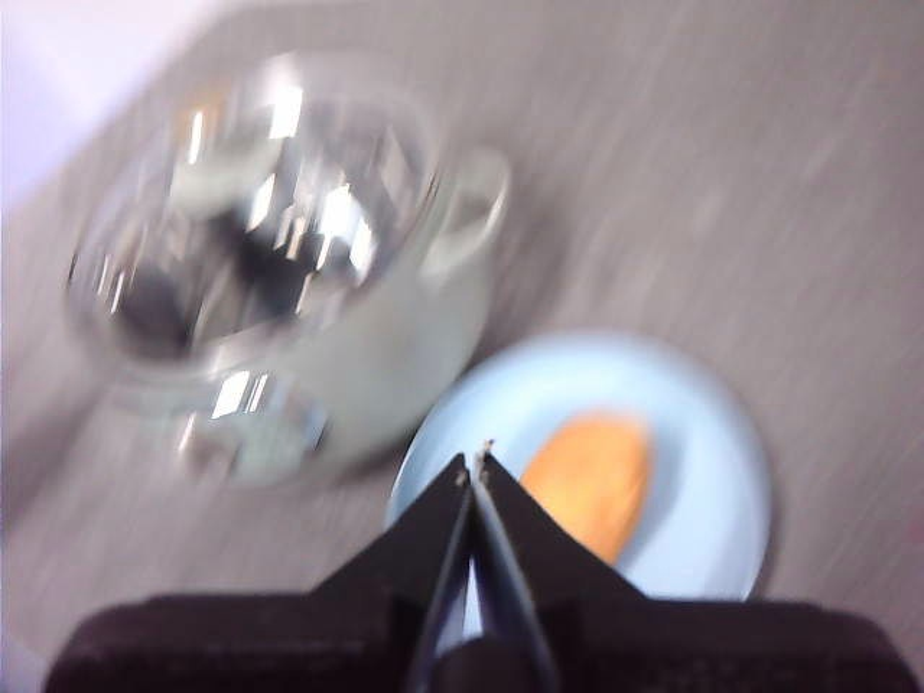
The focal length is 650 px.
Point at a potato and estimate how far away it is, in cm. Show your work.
Pixel: (594, 477)
Edges: (551, 439), (642, 506)
Apparent size = √((642 - 551)² + (506 - 439)²) = 113 px
True size ≈ 5.5 cm
Distance from the camera = focal length × true size / apparent size = 650 × 5.5 / 113 = 31.6 cm
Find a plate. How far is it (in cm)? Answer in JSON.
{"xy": [708, 477], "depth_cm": 35.8}
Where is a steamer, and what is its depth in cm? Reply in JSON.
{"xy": [289, 275], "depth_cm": 49.5}
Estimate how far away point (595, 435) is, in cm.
33.2
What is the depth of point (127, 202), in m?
0.438
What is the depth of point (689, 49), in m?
0.609
